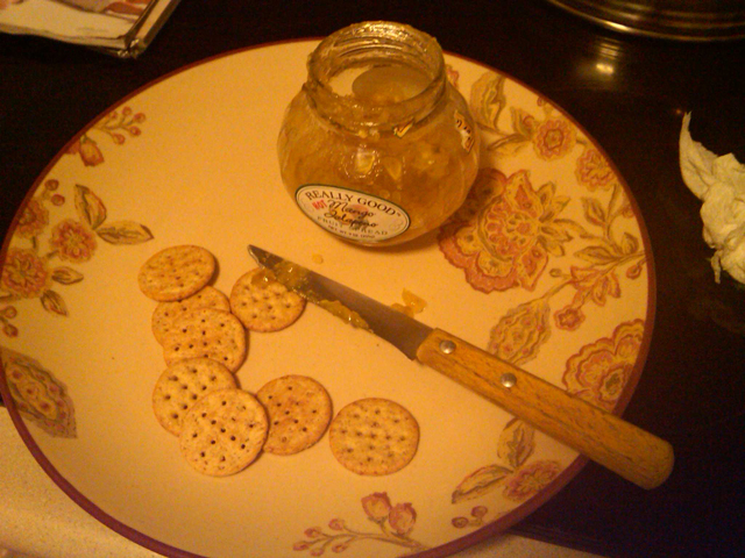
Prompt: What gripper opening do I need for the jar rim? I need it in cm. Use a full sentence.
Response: The width across the jar rim works out to 5.8 centimetres.

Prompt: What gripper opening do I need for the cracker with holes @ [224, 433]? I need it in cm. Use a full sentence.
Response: The width across the cracker with holes @ [224, 433] works out to 3.8 centimetres.

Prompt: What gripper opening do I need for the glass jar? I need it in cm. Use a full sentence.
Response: The width across the glass jar works out to 8.3 centimetres.

